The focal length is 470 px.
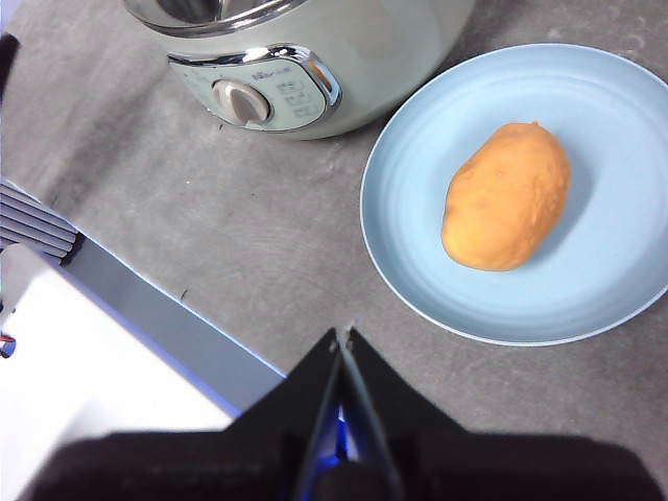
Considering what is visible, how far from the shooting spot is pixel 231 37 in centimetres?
27.4

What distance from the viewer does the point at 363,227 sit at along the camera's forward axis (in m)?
0.32

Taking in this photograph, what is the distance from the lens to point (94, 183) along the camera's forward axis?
0.48m

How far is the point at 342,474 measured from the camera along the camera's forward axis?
0.225ft

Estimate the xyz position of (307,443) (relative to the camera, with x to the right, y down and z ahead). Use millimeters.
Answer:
(-6, 32, 77)

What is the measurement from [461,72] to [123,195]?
329 millimetres

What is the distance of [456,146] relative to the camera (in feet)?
1.10

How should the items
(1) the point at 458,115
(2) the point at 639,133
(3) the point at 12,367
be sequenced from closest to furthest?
(2) the point at 639,133
(1) the point at 458,115
(3) the point at 12,367

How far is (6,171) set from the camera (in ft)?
1.81

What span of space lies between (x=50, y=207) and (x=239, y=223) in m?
0.24

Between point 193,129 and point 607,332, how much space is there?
380 millimetres

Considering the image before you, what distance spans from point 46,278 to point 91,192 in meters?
0.09

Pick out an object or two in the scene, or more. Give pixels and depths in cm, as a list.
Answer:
- plate [616,125]: 29.7 cm

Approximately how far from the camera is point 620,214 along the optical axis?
27.9 cm

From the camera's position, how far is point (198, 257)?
39.6 cm

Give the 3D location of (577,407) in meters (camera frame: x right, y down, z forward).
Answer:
(0.129, 0.087, 0.259)

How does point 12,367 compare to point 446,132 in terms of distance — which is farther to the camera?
point 12,367

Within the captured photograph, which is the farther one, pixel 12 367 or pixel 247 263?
pixel 12 367
